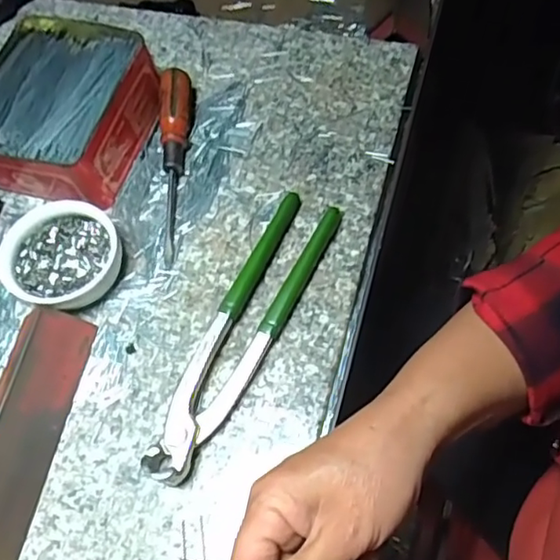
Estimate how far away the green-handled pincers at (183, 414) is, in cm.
37.4
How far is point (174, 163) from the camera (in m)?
0.409
